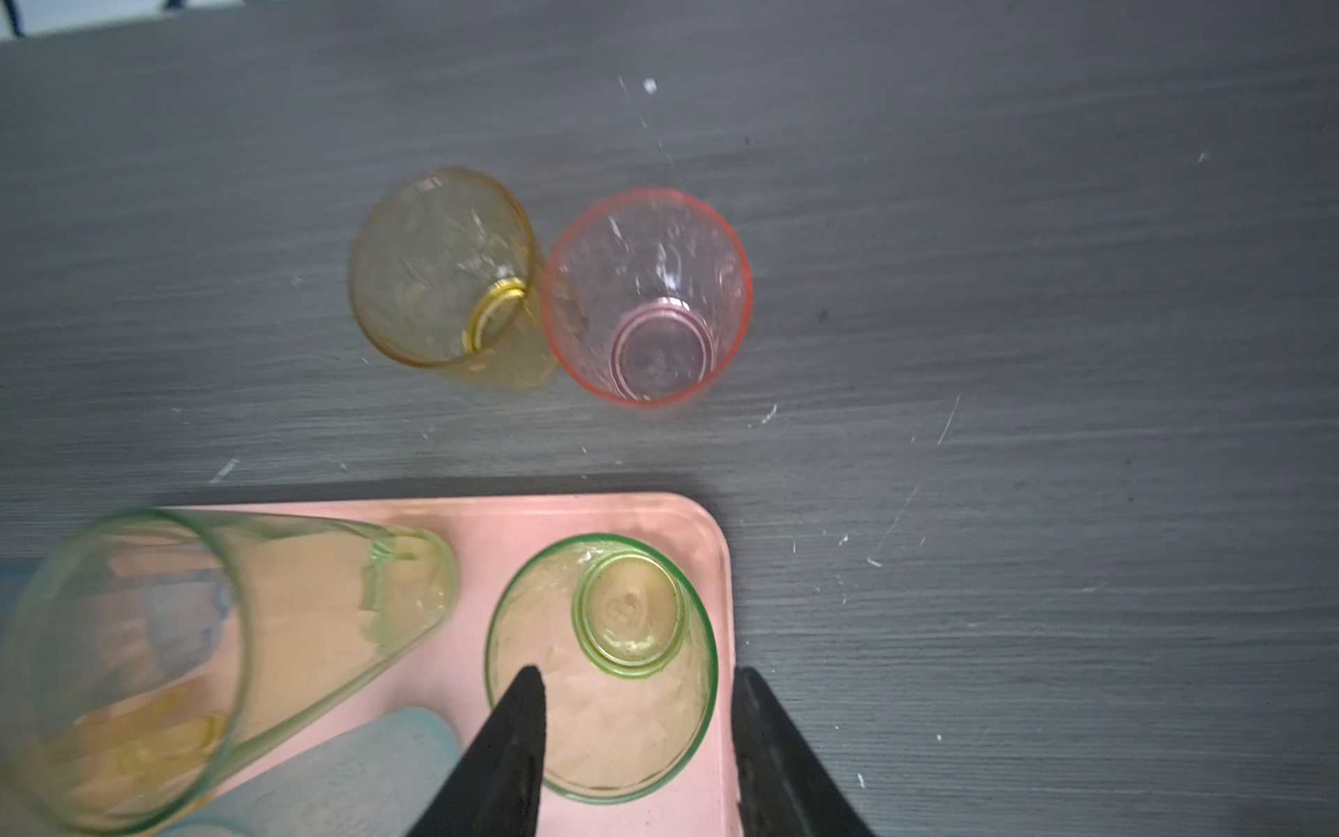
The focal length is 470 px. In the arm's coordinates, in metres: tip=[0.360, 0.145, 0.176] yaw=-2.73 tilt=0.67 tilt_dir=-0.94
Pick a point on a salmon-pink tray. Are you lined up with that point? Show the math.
Salmon-pink tray: pixel (495, 530)
Where the gripper would land if lowered straight down: (689, 579)
Error right in the picture ~ -0.110 m
Error up in the picture ~ 0.025 m
Picture right, in the arm's axes = (cos(yaw), sin(yaw)) = (cos(-2.73), sin(-2.73)) = (-0.916, -0.400)
Picture up, in the arm's axes = (-sin(yaw), cos(yaw)) = (0.400, -0.916)
Move = error right * picture right + error up * picture up = -0.110 * (-0.916, -0.400) + 0.025 * (0.400, -0.916) = (0.111, 0.021) m
New position = tip + move = (0.360, 0.145) + (0.111, 0.021) = (0.471, 0.166) m
Length of the move = sqrt(0.111**2 + 0.021**2) = 0.113 m
Lined up (within 0.02 m)? 0.113 >= 0.02, so no
